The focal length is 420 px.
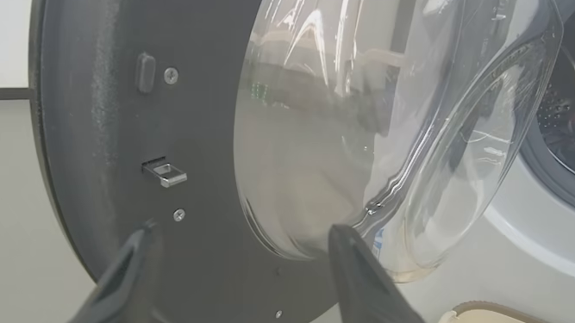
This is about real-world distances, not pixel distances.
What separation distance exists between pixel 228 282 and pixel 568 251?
47.3cm

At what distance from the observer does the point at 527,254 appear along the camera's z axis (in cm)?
55.6

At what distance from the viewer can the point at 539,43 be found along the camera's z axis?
304 millimetres

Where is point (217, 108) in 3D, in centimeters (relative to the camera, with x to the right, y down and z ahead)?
(-3.6, -2.7, 21.2)

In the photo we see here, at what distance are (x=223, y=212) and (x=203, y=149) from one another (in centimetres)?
5.1

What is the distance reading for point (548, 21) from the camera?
304 mm

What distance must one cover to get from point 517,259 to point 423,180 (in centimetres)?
37.7

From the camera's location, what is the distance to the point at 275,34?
0.217 meters

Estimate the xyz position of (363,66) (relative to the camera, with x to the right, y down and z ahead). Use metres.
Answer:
(0.041, -0.052, 0.235)

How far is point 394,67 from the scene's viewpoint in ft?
0.801

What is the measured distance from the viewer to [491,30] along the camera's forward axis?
27.4 centimetres

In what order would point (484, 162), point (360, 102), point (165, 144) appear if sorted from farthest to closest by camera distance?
1. point (484, 162)
2. point (360, 102)
3. point (165, 144)

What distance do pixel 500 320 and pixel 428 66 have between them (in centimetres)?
47.6

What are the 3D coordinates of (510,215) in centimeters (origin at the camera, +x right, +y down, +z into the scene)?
(28.9, 7.1, 56.3)

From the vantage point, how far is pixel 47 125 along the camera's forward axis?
18.0 cm

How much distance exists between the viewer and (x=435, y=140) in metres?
0.267

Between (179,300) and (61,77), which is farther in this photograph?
(179,300)

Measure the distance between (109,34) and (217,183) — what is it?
0.102 metres

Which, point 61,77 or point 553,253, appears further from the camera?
point 553,253

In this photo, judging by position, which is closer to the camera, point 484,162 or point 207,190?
point 207,190

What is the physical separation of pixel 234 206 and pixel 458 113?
0.496ft

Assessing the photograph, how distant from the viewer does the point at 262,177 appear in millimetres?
255

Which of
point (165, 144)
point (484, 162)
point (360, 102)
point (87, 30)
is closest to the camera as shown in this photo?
point (87, 30)
